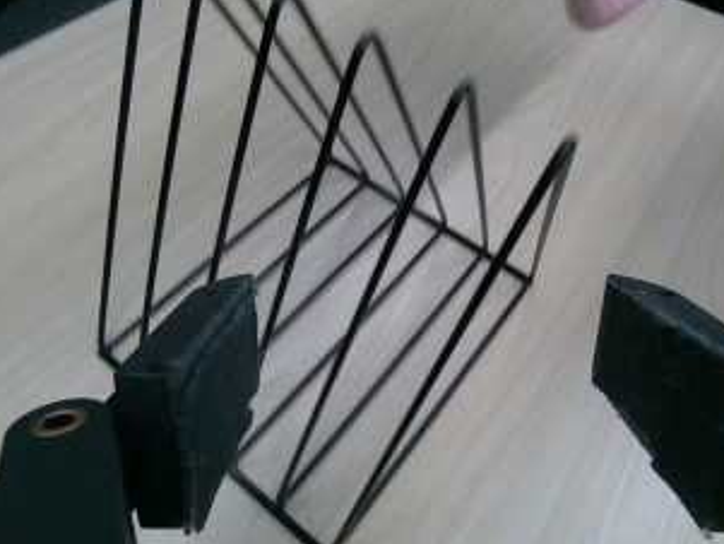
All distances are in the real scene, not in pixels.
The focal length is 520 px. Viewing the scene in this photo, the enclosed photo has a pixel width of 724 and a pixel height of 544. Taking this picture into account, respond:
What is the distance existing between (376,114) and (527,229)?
14.8cm

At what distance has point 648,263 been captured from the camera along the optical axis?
33.0cm

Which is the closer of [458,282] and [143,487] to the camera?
[143,487]

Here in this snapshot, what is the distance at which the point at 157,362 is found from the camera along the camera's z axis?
68mm

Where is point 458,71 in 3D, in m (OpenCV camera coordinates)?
(0.080, -0.167, 0.432)

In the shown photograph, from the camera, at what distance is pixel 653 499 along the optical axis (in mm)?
251

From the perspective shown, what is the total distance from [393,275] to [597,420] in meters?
0.140

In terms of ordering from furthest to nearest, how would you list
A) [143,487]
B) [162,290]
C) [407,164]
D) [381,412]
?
[407,164] → [162,290] → [381,412] → [143,487]

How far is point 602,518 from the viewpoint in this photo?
0.808ft

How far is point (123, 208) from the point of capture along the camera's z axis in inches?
13.45

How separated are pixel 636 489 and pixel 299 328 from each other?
19.4 cm

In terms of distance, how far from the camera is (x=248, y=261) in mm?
320

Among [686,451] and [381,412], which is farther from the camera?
[381,412]

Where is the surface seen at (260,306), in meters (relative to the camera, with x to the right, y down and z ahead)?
(-0.058, 0.020, 0.304)

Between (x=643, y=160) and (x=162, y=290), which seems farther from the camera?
(x=643, y=160)

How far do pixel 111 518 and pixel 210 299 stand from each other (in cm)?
4.2

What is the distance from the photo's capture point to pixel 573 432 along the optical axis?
0.269 m

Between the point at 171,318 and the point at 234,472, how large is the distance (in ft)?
0.630

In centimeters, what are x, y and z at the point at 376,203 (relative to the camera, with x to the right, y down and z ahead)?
(1.0, -4.6, 35.0)

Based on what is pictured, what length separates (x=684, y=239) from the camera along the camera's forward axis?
342mm

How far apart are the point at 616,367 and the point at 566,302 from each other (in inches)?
9.15

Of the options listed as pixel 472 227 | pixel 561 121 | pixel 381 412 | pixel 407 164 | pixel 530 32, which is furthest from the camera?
pixel 530 32

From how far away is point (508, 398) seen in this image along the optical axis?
0.278 metres
